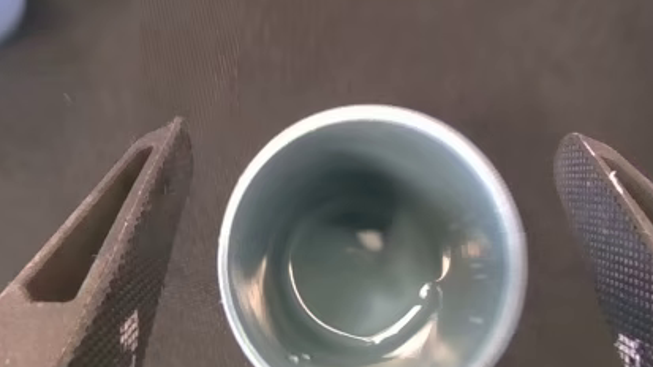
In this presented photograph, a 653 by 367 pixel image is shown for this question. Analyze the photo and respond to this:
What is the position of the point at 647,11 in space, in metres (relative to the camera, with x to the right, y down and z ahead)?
(0.154, -0.082, 0.239)

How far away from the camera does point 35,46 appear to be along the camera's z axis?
0.241 metres

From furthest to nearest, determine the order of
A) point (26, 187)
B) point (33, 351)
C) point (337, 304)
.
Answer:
point (26, 187)
point (337, 304)
point (33, 351)

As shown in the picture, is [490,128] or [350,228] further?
[490,128]

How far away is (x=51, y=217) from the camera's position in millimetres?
225

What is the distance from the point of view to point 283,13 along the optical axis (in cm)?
24.1

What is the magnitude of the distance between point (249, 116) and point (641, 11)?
193 millimetres

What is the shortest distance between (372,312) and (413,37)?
12.6 centimetres

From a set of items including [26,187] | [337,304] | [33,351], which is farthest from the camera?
[26,187]

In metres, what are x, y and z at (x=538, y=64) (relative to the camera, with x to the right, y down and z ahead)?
(0.098, -0.055, 0.234)

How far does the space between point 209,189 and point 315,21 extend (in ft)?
0.302

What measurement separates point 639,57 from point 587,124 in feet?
0.143

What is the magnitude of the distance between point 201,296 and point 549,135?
0.167 metres

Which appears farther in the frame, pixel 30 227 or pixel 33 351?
pixel 30 227

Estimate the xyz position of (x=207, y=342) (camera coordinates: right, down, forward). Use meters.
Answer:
(-0.049, 0.065, 0.213)

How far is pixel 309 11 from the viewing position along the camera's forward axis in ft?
0.789

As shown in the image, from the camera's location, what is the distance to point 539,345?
21.0 cm

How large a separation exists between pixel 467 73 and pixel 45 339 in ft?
0.668

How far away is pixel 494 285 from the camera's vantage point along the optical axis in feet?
0.419

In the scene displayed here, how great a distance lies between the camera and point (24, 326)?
0.077m

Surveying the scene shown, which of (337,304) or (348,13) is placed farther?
(348,13)

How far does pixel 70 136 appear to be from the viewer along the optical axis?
0.232 m

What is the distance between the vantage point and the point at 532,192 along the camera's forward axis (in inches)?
8.75
